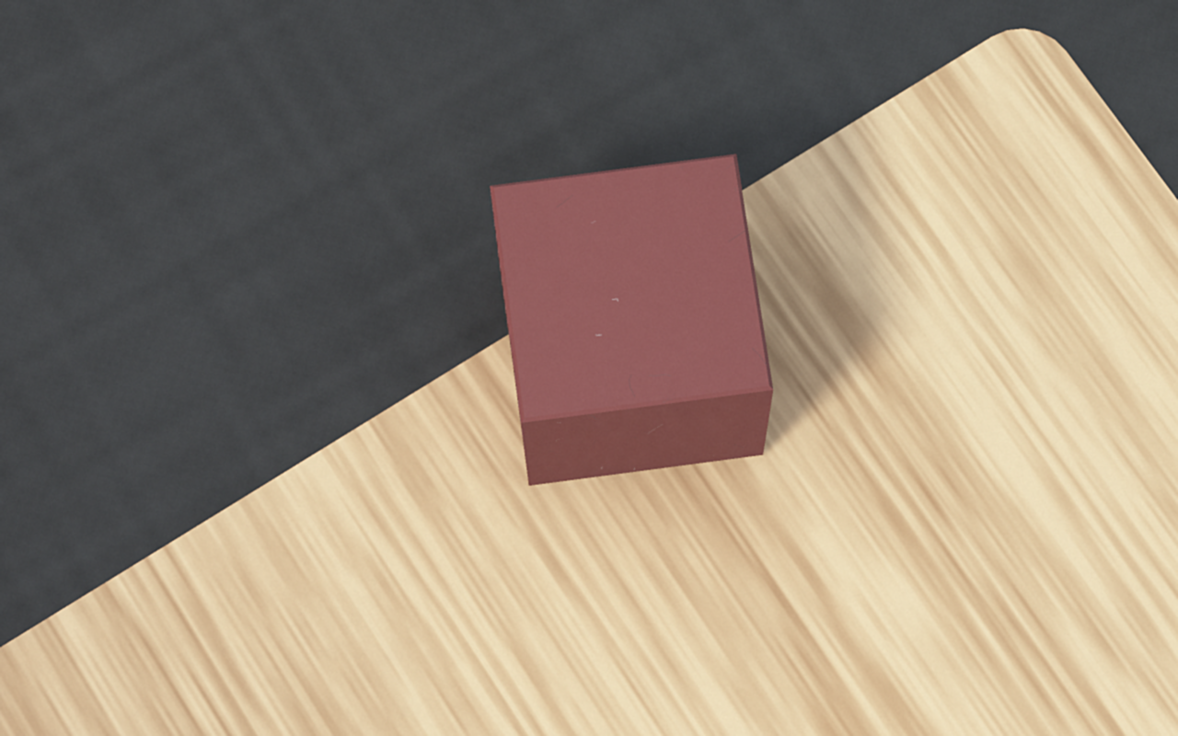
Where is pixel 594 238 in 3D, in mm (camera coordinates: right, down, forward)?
(1, -21, 509)

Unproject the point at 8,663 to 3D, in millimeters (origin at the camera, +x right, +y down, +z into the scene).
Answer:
(-99, 50, 531)

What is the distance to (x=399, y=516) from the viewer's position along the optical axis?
538 millimetres

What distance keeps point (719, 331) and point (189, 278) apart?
0.104m

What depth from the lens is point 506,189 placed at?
512mm

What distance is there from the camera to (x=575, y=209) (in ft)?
1.675

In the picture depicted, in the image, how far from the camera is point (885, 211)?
553mm

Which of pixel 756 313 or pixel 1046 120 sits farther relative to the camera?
pixel 1046 120

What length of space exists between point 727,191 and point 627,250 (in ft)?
0.063

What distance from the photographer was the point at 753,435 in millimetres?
527

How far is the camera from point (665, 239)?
0.509 m

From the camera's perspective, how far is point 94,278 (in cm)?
55.2

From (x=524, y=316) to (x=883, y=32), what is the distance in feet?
0.331

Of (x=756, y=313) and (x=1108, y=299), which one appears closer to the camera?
(x=756, y=313)

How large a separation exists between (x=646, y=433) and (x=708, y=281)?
0.029 m

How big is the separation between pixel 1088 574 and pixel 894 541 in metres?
0.033

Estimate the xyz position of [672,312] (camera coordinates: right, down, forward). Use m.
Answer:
(0.013, -0.009, 0.505)

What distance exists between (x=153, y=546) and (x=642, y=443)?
3.43 inches

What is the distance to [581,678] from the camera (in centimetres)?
52.9

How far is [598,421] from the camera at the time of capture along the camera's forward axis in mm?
506
